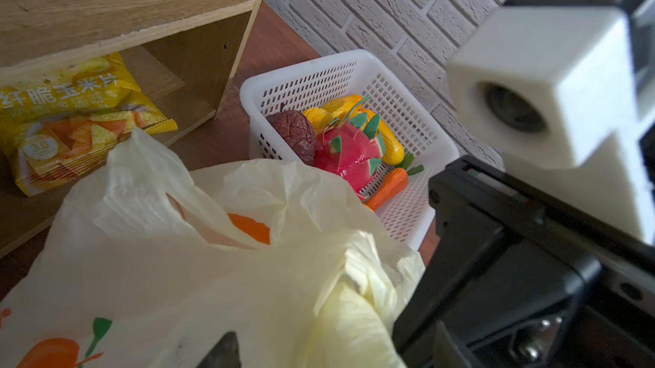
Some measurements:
How would you describe where the white perforated basket at (312, 77) is, relative to the fingers, on all three gripper axes?
=> left 0.033 m, up 0.016 m, forward 0.384 m
What planar nudge makes the fingers point straight at the twisted handle at (348, 337)?
=> right 0.004 m, up 0.001 m
Before grasping the yellow snack packet at (65, 121), what lateral and vertical alignment move is needed?
=> left 0.237 m, up 0.014 m
What is the depth value of the yellow snack packet at (65, 121)?
=> 0.257 m
